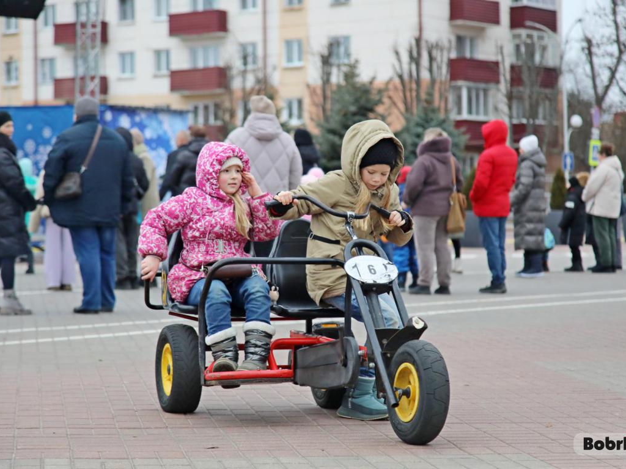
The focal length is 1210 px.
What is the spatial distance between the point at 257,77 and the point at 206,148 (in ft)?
165

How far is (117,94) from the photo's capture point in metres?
63.7

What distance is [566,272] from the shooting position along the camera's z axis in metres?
19.1

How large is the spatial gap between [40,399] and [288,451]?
2.17 meters

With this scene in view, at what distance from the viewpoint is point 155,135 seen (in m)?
24.4

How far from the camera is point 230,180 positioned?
6952 mm

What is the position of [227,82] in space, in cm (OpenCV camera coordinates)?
(-411, -727, 5771)

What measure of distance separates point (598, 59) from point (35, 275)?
39537mm

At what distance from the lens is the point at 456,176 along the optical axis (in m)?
14.9

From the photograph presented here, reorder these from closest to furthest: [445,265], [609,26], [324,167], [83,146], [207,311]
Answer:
[207,311]
[83,146]
[445,265]
[324,167]
[609,26]

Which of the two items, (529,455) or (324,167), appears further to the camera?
(324,167)

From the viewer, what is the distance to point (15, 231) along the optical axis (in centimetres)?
1239

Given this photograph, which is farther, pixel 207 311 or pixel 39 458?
pixel 207 311

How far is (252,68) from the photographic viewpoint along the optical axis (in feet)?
194

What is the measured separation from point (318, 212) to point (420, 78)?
44236mm

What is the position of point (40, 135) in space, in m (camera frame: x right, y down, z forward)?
(-5.36, -1.94, 23.78)

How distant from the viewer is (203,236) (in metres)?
6.90

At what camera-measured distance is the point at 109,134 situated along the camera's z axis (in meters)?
12.5

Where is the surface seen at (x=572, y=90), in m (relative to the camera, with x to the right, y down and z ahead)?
(14.55, -8.07, 67.54)

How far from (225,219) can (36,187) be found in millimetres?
11339

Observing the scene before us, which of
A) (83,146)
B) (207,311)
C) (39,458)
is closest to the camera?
(39,458)

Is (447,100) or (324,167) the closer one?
(324,167)

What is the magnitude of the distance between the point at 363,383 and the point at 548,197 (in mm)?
38610
